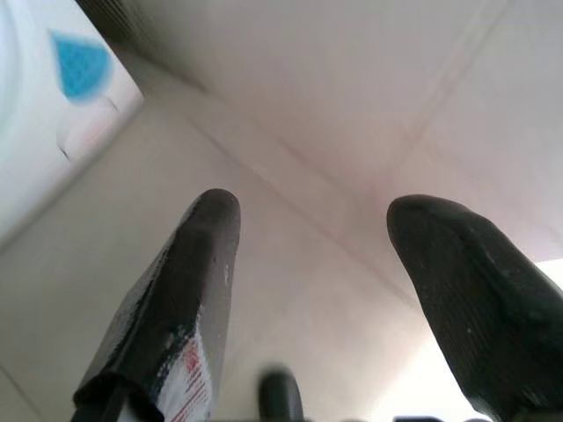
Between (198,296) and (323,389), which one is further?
(323,389)

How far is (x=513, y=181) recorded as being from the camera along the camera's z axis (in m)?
0.343

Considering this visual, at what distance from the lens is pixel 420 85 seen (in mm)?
325

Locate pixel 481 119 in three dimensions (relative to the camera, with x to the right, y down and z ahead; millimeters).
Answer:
(177, -73, 308)

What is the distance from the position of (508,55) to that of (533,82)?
0.027m

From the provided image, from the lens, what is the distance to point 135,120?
0.813 m

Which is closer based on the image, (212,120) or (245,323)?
(245,323)

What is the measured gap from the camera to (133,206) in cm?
77.5

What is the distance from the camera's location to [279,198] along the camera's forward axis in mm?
738

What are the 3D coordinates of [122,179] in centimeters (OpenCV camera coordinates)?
(-34.8, -5.2, 78.4)

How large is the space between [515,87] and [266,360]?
52.6 centimetres

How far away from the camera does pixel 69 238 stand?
77.8cm

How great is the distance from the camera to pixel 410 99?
0.349 meters

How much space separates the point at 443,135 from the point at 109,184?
0.691m

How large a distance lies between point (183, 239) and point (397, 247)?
0.195 feet

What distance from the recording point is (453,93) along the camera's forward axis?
307 mm

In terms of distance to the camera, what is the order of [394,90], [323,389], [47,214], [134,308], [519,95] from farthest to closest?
[47,214]
[323,389]
[394,90]
[519,95]
[134,308]

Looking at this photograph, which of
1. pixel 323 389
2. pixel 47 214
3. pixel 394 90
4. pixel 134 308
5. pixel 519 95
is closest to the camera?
pixel 134 308

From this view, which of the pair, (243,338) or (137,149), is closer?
(243,338)

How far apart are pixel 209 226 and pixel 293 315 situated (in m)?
0.581

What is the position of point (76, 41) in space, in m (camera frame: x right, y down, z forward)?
(-0.300, -0.239, 0.525)

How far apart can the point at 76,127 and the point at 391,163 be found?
1.840 feet

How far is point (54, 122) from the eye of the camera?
58.1 centimetres
